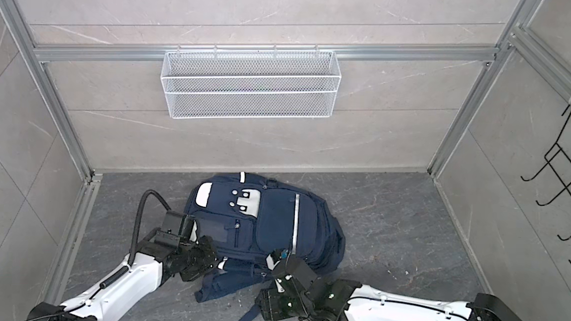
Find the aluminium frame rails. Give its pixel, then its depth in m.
(529, 44), 0.833 m
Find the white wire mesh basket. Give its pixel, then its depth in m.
(193, 90), 0.956 m
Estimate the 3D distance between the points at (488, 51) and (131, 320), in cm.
113.4
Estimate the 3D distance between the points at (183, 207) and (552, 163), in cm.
89.0
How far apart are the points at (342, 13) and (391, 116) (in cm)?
36.8
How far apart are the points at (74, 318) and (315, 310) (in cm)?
39.1
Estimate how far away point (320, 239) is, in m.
0.99
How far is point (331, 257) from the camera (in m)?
0.94
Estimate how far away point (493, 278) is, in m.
1.02
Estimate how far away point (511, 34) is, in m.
0.89
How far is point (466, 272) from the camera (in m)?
1.00
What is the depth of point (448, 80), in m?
1.02
